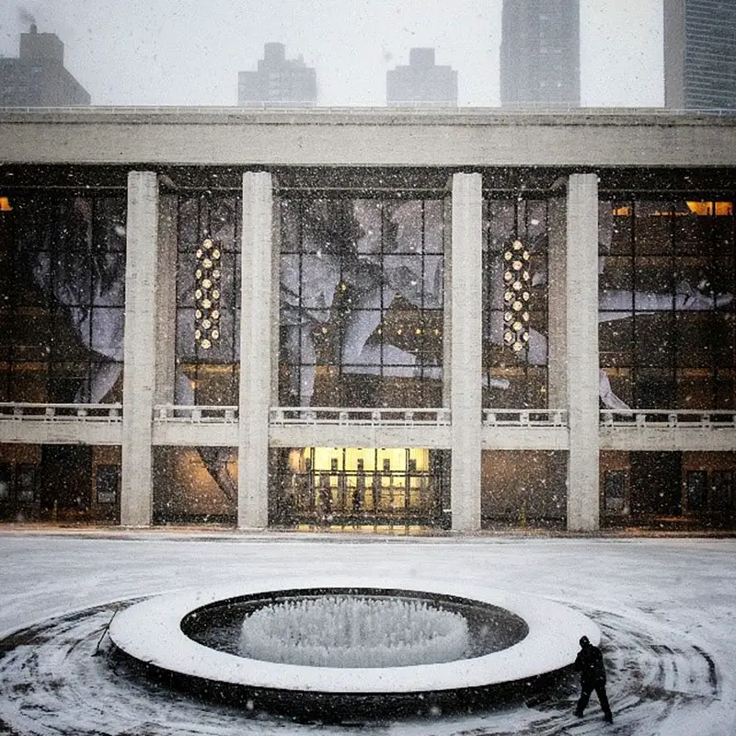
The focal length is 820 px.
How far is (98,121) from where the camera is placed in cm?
3678

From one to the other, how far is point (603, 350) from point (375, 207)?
44.6 feet

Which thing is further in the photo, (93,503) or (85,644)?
(93,503)

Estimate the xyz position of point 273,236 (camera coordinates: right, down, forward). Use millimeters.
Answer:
(-4396, -6112, 38250)

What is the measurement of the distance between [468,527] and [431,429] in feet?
15.1

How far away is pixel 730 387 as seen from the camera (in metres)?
40.8

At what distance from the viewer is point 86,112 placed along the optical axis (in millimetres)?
37344

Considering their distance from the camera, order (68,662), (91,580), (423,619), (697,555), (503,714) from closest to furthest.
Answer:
(503,714) → (68,662) → (423,619) → (91,580) → (697,555)

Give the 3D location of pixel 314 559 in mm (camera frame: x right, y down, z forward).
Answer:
(-1810, 6451, 27594)

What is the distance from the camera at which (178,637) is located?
601 inches

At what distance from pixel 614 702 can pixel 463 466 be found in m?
22.9

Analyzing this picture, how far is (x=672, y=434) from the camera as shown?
36906mm

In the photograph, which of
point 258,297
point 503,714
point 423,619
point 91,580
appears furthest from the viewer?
point 258,297

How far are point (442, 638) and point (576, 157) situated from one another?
86.7ft

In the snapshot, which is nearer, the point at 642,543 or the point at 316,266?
the point at 642,543

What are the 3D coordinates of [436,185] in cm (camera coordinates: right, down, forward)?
(335, -892, 4009)

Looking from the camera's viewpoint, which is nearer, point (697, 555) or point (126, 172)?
point (697, 555)

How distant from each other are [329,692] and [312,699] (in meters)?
0.33

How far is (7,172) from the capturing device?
38281 millimetres

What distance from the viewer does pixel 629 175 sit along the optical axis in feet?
125

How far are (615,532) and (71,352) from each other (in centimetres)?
2760

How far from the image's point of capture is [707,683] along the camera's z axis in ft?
46.5

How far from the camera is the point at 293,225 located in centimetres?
4175
